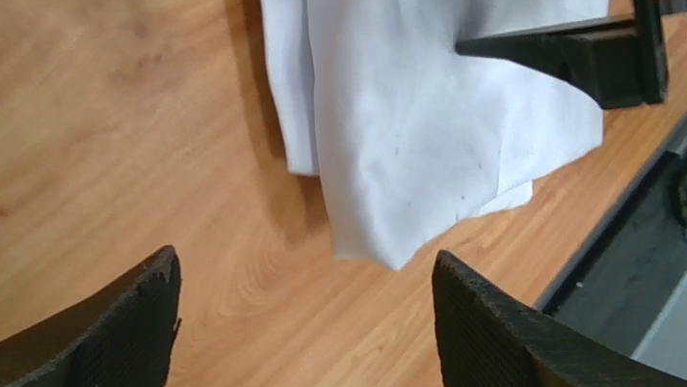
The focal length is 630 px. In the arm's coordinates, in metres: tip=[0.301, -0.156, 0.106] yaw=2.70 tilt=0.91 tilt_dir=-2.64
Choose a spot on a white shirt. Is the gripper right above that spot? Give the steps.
White shirt: pixel (435, 93)
Spot straight below the gripper: (136, 194)
Gap right in the image ≈ 0.129 m
Gap up in the image ≈ 0.037 m
Image right, in the arm's axes = (cos(yaw), sin(yaw)) = (cos(2.70), sin(2.70)) = (-0.904, 0.427)
Image up, in the arm's axes = (-sin(yaw), cos(yaw)) = (-0.427, -0.904)
Move = gap right × image right + gap up × image up = 0.129 × (-0.904, 0.427) + 0.037 × (-0.427, -0.904) = (-0.132, 0.022) m
Target = tip + move = (0.301, -0.156) + (-0.132, 0.022) = (0.169, -0.134) m
Length of the move = √((-0.132)² + 0.022²) = 0.134 m
Lined up (within 0.02 m)? 0.134 ≥ 0.02, so no
